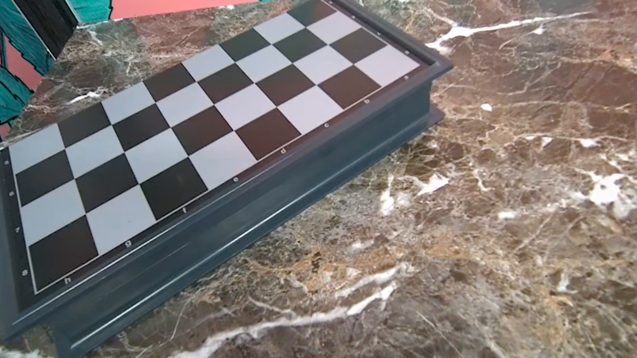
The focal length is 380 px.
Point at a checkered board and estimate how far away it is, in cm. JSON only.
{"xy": [114, 171], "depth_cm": 21.0}
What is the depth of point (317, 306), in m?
0.191
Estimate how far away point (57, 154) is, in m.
0.223
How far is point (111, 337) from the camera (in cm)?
19.4
